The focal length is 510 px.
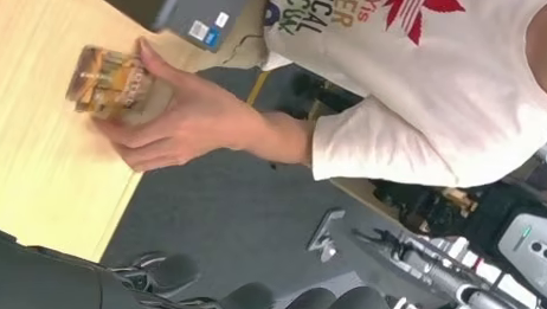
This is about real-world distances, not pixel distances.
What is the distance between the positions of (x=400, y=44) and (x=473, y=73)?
0.110 meters

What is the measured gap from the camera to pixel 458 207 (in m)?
2.104

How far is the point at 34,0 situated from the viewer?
0.425 meters

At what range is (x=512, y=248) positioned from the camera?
75.28 inches

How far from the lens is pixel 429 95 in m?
0.724

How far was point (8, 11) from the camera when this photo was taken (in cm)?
40.9

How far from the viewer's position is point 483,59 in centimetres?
69.5

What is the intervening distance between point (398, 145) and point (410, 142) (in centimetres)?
1.8

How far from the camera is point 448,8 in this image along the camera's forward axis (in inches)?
28.22

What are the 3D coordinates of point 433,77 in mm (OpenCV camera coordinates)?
(224, -107, 722)

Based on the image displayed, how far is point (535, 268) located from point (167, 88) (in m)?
1.721

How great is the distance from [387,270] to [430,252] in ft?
5.703

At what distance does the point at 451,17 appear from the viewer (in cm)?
71.4

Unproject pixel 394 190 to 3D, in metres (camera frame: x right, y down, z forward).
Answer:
(0.554, 0.165, 2.340)
